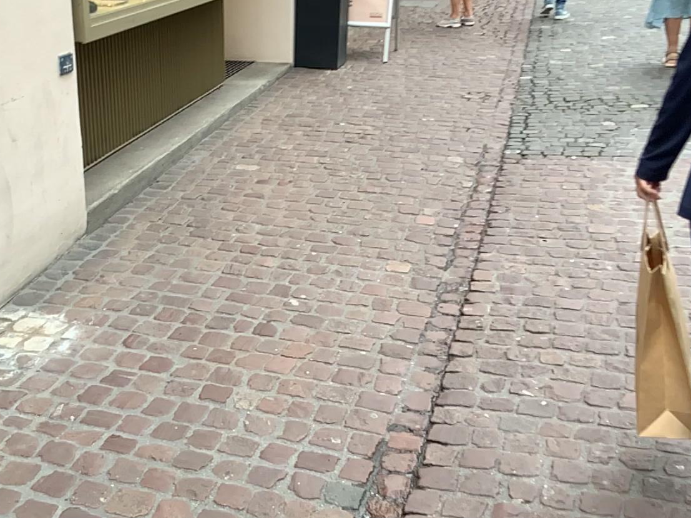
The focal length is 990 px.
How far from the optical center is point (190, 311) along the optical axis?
3429mm

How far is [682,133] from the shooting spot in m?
2.14

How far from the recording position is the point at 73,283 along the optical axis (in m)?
3.61

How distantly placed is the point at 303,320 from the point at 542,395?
0.87m

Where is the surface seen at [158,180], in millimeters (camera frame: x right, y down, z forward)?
(-913, -384, 4789)

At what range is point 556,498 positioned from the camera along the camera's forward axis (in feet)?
8.10

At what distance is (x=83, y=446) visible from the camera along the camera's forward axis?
2625 mm

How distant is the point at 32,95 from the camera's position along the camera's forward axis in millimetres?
3489

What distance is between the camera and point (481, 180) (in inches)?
195

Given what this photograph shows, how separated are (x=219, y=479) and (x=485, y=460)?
2.26ft

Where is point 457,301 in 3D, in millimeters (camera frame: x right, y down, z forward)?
(395, 150, 3582)

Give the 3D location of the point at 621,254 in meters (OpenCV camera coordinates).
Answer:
(1.06, -0.02, 3.96)

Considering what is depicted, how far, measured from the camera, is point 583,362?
3.11m

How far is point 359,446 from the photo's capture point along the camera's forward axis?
270cm
